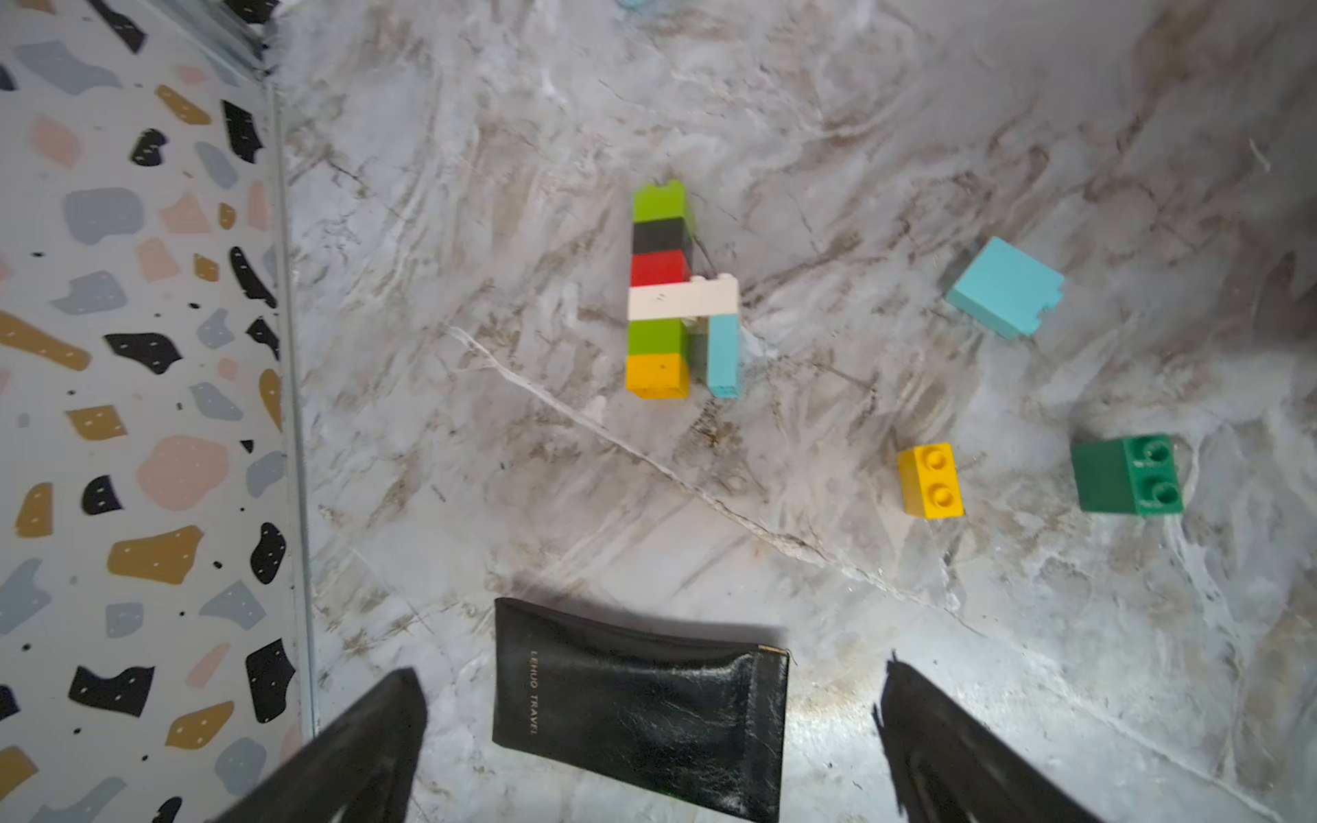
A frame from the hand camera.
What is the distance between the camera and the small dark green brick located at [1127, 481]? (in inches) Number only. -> 8.0
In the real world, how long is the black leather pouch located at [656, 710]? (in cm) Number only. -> 17.0
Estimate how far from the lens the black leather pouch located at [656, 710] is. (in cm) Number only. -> 26.0
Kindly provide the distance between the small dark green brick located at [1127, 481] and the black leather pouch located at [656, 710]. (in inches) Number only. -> 9.8
